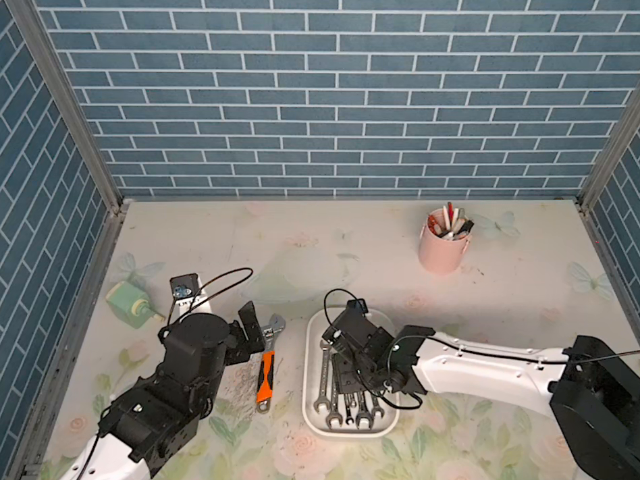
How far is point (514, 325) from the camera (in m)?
1.010
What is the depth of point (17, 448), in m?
0.894
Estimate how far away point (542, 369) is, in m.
0.510
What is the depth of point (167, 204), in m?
1.222
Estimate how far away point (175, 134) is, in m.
1.116
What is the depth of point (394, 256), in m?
1.121
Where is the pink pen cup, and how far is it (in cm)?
(440, 252), 103.6 cm
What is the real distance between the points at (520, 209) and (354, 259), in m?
0.452
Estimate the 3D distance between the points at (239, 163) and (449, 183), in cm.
51.9
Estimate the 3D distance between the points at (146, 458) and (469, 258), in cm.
80.7
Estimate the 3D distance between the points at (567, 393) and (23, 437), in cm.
92.4
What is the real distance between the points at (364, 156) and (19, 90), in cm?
70.0
